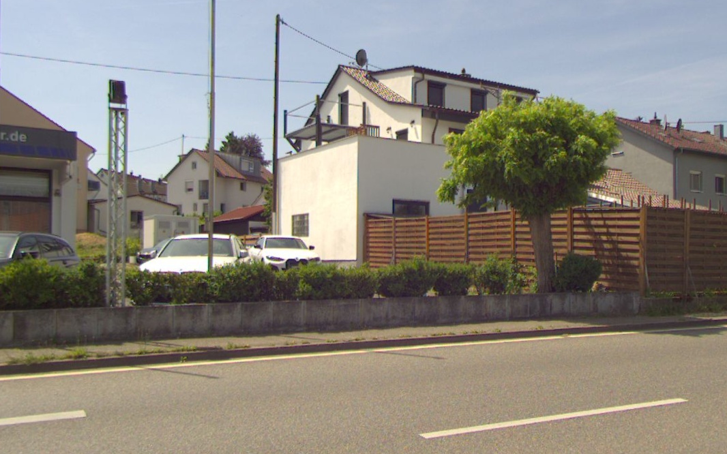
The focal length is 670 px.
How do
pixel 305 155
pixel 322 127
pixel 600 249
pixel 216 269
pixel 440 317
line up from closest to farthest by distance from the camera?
pixel 216 269 → pixel 440 317 → pixel 600 249 → pixel 305 155 → pixel 322 127

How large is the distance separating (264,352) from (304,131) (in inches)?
1030

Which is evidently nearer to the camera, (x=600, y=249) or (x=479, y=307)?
(x=479, y=307)

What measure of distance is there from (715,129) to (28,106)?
51.4 m

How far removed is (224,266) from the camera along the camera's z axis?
10339mm

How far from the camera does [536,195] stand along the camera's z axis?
13.7 metres

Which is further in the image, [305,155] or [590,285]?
[305,155]

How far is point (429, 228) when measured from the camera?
20077 millimetres

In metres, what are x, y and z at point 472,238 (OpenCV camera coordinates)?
(2.98, 0.29, 18.35)

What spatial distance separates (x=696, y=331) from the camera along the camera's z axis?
36.4ft

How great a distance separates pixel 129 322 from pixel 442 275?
536cm

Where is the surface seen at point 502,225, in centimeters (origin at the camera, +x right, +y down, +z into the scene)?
(360, -4, 1721)

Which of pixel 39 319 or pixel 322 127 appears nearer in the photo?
pixel 39 319

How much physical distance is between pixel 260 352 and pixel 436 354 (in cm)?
226

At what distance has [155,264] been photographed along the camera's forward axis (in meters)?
11.5

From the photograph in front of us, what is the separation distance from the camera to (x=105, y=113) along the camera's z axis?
9389 millimetres

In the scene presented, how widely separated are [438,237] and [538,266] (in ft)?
19.9

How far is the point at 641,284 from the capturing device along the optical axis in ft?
45.6

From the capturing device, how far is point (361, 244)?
77.2ft

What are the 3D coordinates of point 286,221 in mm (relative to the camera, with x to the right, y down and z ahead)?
(-3233, -205, 28394)

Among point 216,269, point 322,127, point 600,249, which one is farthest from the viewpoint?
point 322,127

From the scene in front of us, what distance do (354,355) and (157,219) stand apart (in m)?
46.3

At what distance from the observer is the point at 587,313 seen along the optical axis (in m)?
12.4
